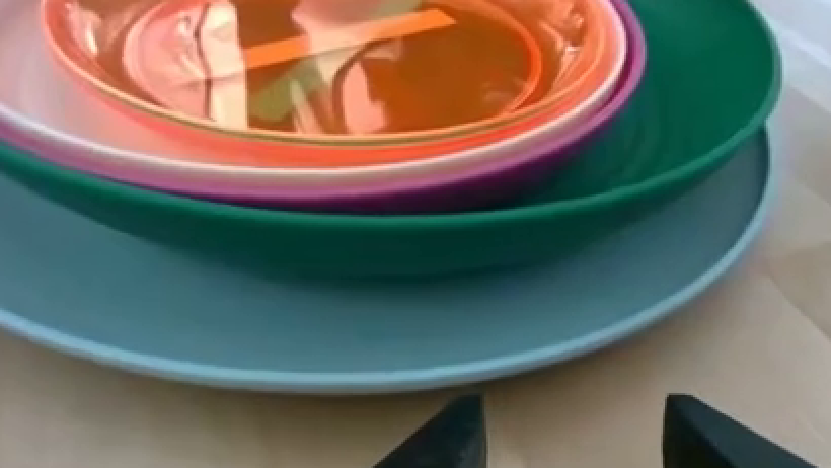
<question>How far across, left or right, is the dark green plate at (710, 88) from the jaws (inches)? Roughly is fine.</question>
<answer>2 inches right</answer>
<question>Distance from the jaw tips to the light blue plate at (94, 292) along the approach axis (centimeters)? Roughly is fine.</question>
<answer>~4 centimeters</answer>
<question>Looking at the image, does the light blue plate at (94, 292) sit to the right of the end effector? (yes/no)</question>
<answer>no</answer>
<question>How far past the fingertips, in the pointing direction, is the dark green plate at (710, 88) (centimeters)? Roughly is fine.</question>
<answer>~13 centimeters</answer>
